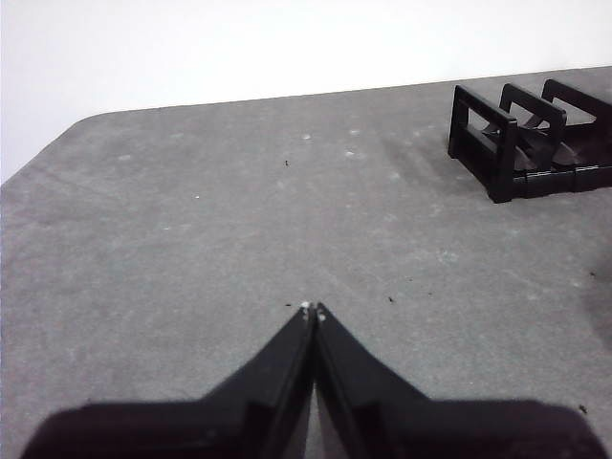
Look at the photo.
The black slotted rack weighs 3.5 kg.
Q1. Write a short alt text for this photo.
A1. Black rack on a grey surface

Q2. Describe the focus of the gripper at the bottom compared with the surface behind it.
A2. The gripper looks blurry, while the surface behind it is sharper.

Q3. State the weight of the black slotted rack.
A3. The black slotted rack weighs 3.5 kg.

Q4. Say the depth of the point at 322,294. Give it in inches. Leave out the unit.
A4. 12.5

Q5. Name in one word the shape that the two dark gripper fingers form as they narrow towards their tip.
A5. Triangle

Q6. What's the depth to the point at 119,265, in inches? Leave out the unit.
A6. 14.4

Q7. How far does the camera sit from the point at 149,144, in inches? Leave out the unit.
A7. 23.6

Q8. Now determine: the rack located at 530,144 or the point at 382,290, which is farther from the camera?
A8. rack located at 530,144

